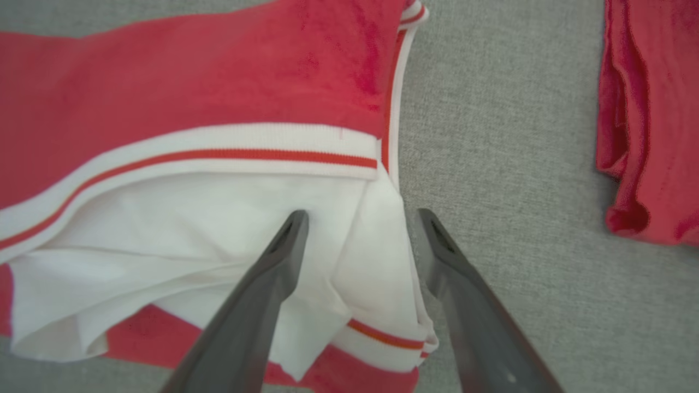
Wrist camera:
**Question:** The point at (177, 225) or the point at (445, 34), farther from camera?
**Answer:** The point at (445, 34).

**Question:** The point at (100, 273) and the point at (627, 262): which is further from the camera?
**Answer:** The point at (627, 262).

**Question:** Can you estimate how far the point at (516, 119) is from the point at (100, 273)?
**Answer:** 18.7 cm.

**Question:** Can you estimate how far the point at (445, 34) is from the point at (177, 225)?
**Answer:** 14.6 cm.

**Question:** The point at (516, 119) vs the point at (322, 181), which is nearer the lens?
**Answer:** The point at (322, 181).

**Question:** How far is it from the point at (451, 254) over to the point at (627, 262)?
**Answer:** 10.6 cm.

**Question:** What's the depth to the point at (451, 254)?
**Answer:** 8.4 cm.

